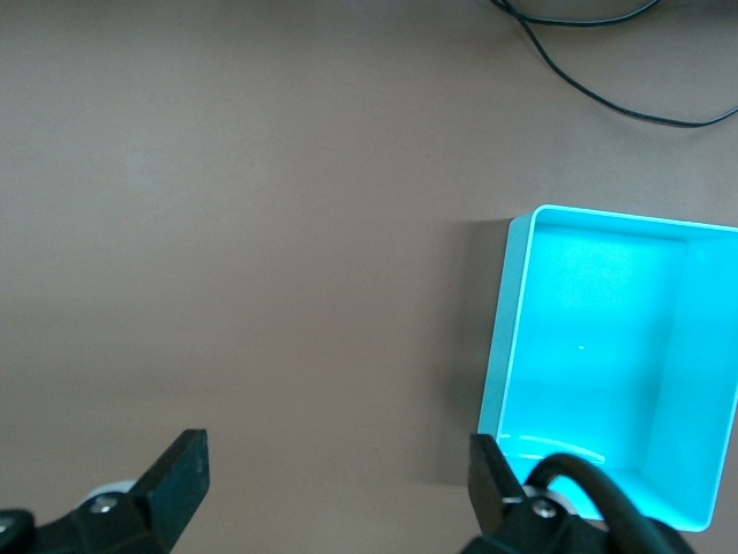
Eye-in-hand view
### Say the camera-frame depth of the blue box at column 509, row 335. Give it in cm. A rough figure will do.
Relative to the camera, the blue box at column 509, row 335 sits at a depth of 46 cm.

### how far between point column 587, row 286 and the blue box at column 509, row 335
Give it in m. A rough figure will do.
Between point column 587, row 286 and the blue box at column 509, row 335, the distance is 0.16 m.

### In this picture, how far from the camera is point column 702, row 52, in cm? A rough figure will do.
Point column 702, row 52 lies at roughly 51 cm from the camera.

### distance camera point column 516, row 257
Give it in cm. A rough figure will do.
The estimated depth of point column 516, row 257 from the camera is 48 cm.

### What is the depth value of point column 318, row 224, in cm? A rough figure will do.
Point column 318, row 224 appears at a camera distance of 53 cm.

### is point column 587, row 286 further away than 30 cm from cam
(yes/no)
Yes

